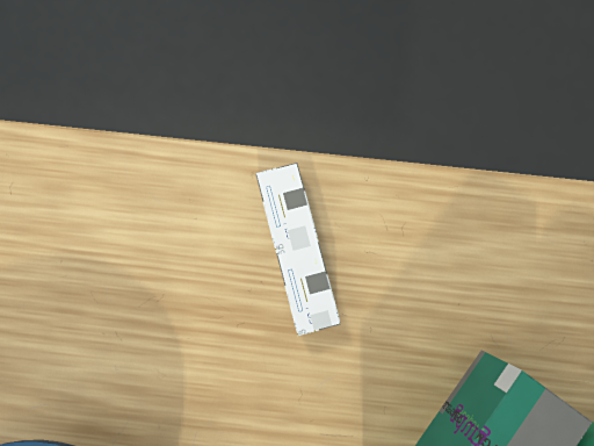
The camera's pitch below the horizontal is 85°.
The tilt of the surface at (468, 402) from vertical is 0°.
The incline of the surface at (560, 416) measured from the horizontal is 0°.
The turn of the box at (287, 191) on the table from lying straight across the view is 75°.
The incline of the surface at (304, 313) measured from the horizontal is 0°.
